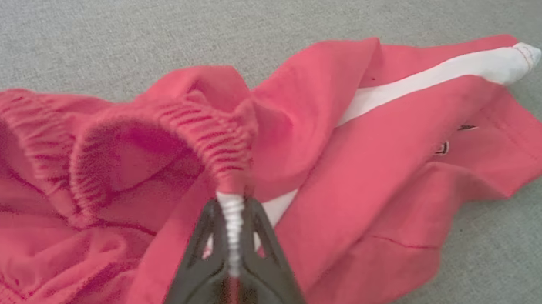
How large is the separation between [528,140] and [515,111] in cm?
1.8

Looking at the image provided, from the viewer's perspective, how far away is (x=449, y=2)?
0.33 m

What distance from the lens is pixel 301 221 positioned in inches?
5.25

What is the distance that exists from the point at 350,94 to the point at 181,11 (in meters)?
0.14

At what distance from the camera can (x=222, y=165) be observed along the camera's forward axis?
0.10 m

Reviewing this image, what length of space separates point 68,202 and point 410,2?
0.973ft

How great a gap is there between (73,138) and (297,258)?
0.08 m

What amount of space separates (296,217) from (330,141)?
42mm

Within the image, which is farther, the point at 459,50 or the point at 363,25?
the point at 363,25

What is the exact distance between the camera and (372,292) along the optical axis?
0.14m

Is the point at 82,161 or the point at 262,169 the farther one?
the point at 262,169

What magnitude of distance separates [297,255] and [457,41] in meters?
0.24

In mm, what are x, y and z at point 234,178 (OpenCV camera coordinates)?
(-9, 7, 95)

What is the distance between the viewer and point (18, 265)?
0.12 metres

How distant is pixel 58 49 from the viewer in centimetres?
21.4

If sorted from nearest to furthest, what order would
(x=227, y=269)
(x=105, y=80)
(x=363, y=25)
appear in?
(x=227, y=269), (x=105, y=80), (x=363, y=25)

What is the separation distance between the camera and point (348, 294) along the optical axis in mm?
132

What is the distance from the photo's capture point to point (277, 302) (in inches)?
2.74

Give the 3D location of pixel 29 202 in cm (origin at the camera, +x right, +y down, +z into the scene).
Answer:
(-8.9, 1.8, 12.9)

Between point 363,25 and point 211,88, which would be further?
point 363,25

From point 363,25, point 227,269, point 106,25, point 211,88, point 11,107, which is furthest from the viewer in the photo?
point 363,25

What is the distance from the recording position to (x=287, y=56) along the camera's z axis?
0.805 feet

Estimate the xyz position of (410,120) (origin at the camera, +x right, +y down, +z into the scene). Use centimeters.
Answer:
(6.1, -1.4, 17.4)
